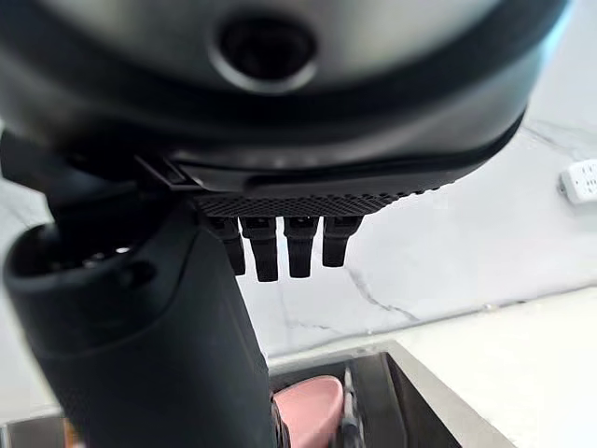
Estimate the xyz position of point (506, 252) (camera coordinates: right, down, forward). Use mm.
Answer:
(384, 33, 514)

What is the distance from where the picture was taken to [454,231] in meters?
0.535

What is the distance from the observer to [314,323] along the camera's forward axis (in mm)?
582

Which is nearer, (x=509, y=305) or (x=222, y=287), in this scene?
(x=222, y=287)

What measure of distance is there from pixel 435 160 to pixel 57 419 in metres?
0.803

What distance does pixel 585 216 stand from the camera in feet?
1.610

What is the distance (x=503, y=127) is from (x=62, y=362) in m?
0.097

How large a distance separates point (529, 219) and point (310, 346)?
1.557 ft

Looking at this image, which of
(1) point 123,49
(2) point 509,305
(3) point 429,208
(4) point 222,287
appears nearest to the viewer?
(1) point 123,49

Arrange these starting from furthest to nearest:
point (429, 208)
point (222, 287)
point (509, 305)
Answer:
point (429, 208) > point (509, 305) > point (222, 287)

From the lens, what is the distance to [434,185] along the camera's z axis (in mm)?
73

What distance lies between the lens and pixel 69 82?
0.140ft

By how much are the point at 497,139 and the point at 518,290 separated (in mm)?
575

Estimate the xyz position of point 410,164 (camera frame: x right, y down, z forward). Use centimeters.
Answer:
(2.6, -1.6, 6.5)

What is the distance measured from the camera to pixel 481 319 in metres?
0.431

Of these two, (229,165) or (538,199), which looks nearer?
(229,165)

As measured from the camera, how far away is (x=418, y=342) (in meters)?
0.419

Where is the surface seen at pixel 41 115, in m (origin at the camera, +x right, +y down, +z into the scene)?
(-0.041, -0.019, 0.046)

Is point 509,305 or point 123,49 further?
point 509,305

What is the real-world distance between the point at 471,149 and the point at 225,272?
0.064m

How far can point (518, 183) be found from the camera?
0.519 meters

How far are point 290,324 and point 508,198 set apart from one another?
48.5 cm

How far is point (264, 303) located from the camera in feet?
2.001
